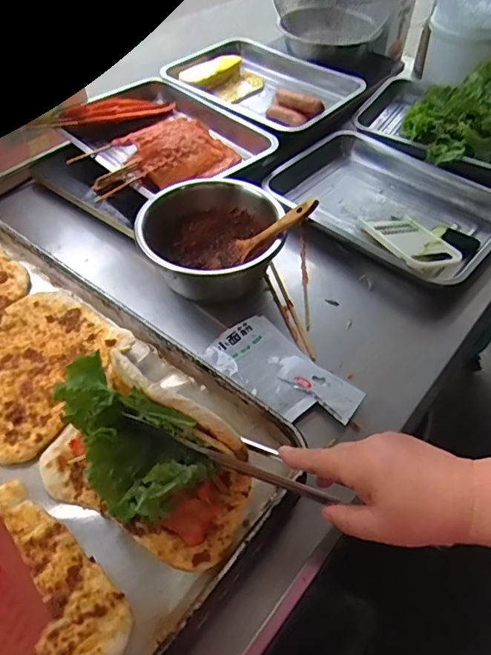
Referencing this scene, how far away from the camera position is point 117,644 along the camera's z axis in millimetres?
377

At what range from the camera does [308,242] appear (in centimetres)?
77.2

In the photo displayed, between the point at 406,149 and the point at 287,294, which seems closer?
the point at 287,294

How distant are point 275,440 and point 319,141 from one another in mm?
599

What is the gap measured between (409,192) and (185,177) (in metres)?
0.389

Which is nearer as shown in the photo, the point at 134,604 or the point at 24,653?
the point at 24,653

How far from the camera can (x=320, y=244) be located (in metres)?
0.770

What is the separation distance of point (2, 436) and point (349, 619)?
2.574 ft

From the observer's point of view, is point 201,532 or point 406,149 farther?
point 406,149

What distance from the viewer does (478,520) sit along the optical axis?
313 millimetres

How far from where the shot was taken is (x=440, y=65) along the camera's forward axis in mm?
1032

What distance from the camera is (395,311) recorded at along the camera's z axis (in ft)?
2.324

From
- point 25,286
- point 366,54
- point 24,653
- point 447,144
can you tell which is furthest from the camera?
point 366,54

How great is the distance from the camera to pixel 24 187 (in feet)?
2.789

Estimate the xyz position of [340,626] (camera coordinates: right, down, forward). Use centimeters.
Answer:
(18.3, 57.4, 95.9)

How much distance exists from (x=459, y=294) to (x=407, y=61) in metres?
0.759

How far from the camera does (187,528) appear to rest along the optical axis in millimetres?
425

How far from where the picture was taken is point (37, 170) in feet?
2.788

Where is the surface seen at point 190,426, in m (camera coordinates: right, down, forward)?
(-0.046, 0.083, 0.416)

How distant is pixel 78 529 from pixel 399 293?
0.516 meters

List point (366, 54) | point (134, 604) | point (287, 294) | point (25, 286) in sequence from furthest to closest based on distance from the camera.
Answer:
point (366, 54) > point (287, 294) > point (25, 286) > point (134, 604)

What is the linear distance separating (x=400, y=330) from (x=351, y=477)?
39.8 centimetres

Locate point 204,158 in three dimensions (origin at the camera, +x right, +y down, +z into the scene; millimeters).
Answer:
(-67, -274, 812)
